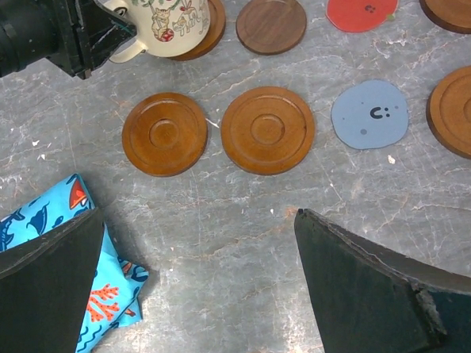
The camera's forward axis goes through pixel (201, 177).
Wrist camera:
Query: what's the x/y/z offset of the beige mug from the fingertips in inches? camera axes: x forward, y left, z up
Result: 7.9, 1.3, 7.4
